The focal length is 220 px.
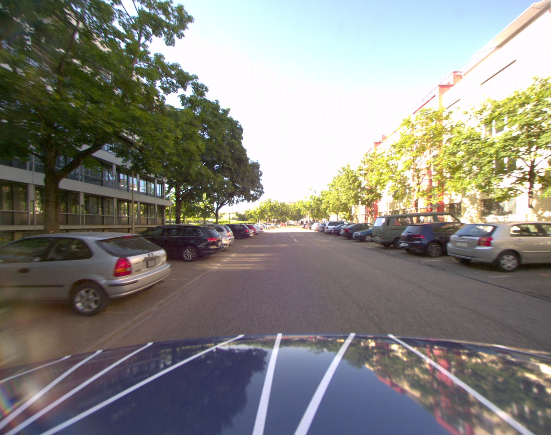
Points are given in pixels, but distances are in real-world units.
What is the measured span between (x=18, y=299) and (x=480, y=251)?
10.5 m

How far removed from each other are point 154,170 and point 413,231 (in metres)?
10.5

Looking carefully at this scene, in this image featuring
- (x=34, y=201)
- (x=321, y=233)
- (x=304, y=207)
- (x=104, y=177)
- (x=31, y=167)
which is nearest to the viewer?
(x=34, y=201)

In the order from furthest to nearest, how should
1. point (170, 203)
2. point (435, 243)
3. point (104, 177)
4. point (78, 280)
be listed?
point (170, 203) > point (104, 177) > point (435, 243) > point (78, 280)

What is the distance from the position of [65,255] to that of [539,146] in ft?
53.9

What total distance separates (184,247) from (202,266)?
1.03 meters

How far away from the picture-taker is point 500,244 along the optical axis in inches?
235

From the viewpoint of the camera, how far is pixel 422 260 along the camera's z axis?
890 centimetres

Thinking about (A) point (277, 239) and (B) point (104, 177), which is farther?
(B) point (104, 177)

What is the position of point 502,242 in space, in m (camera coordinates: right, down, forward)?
(6.50, 0.71, 5.99)

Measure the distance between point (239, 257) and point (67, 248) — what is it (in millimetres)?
7408

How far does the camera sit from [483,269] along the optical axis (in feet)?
23.0

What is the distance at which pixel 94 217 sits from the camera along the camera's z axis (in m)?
21.8

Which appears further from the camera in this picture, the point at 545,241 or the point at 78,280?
the point at 545,241

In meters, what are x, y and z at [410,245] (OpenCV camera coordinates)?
(5.78, 1.19, 9.02)

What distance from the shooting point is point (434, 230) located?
868 cm

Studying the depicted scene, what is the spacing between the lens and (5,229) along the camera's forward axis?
547 inches

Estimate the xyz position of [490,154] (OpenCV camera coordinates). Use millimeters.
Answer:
(9987, -2908, 9901)

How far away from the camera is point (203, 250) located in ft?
28.3

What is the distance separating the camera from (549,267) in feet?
19.3

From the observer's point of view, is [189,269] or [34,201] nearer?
[189,269]

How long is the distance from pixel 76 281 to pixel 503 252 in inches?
389

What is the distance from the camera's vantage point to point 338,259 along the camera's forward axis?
31.0 ft
